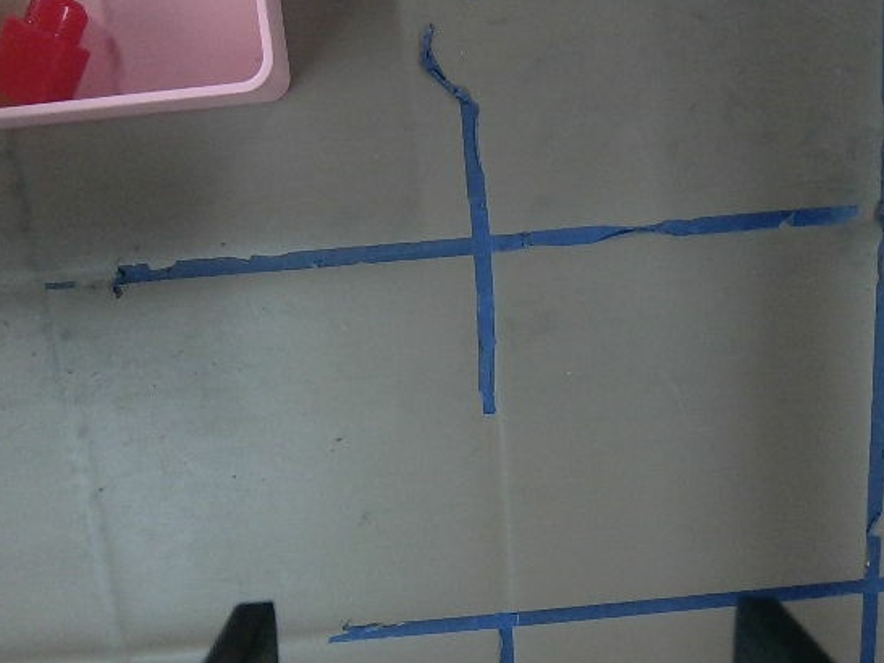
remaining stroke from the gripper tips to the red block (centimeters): 24
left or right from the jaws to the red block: left
